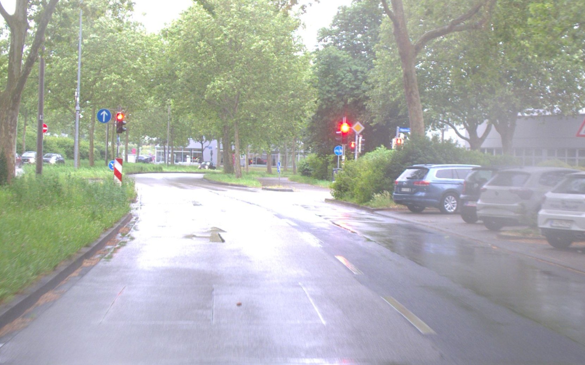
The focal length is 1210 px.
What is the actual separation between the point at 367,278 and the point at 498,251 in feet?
41.2

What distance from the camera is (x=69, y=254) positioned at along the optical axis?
14533 mm

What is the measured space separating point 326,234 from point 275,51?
56299 mm

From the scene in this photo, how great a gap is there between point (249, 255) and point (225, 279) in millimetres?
3304

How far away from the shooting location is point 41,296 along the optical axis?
12.0 m

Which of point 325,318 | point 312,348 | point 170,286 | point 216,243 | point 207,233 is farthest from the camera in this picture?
point 207,233

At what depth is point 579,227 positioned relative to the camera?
68.3ft

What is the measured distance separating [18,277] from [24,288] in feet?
0.38

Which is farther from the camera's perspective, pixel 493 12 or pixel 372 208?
pixel 493 12

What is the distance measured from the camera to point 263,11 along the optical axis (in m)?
79.8

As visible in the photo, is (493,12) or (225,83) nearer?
(493,12)

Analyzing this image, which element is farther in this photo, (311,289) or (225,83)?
(225,83)

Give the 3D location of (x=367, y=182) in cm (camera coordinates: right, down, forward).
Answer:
(248, 1, 4027)

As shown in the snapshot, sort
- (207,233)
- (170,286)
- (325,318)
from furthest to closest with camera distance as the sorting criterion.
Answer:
(207,233) > (170,286) > (325,318)

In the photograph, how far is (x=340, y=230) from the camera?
24.9m

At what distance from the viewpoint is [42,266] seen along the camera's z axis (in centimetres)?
1293

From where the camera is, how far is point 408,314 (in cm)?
1142

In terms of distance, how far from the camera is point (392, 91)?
79.7 metres

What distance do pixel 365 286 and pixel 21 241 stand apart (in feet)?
14.0

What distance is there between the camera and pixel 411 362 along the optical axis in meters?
8.62

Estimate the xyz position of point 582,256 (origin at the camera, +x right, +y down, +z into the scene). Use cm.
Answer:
(488, 124, 2040)

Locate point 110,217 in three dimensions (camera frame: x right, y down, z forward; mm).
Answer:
(-3241, 619, 21574)

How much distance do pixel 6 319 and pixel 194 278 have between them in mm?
4510
